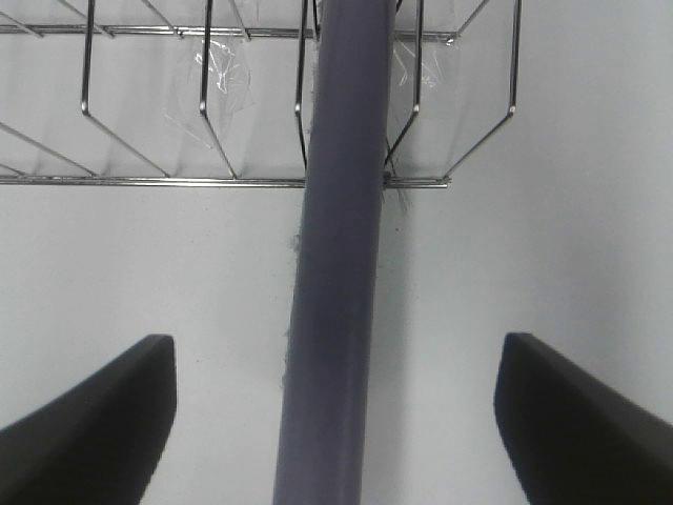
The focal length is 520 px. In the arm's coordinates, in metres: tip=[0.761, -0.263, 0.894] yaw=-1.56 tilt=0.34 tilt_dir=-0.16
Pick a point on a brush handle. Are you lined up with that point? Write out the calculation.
Brush handle: pixel (337, 263)
Going straight down, the gripper lands at: (323, 323)
Gap right in the image ≈ 0.004 m
Gap up in the image ≈ 0.020 m
Image right, in the arm's axes = (cos(yaw), sin(yaw)) = (cos(-1.56), sin(-1.56)) = (0.011, -1.000)
Image up, in the arm's axes = (-sin(yaw), cos(yaw)) = (1.000, 0.011)
Move = gap right × image right + gap up × image up = 0.004 × (0.011, -1.000) + 0.020 × (1.000, 0.011) = (0.020, -0.004) m
Goal = tip + move = (0.761, -0.263) + (0.020, -0.004) = (0.781, -0.267) m
Length of the move = √(0.020² + (-0.004)²) = 0.02040 m
Lined up (within 0.02 m)? 0.02040 ≥ 0.02, so no
